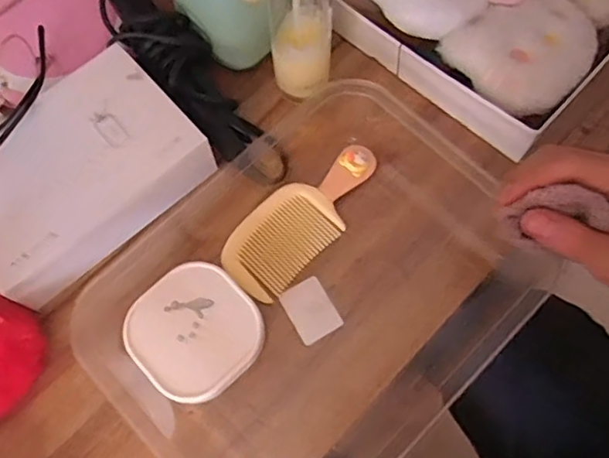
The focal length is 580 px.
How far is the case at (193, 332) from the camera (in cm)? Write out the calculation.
Edge pixels: (145, 375), (243, 290)
Actual span ≈ 8.5 cm
Apparent span = √((243 − 145)² + (375 − 290)²) = 130 px
Depth = focal length × actual span / apparent span = 580 × 8.5 / 130 = 37.9 cm
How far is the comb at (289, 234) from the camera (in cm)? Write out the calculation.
Edge pixels: (369, 149), (236, 283)
Actual span ≈ 13.4 cm
Apparent span = √((369 − 236)² + (283 − 149)²) = 189 px
Depth = focal length × actual span / apparent span = 580 × 13.4 / 189 = 41.1 cm
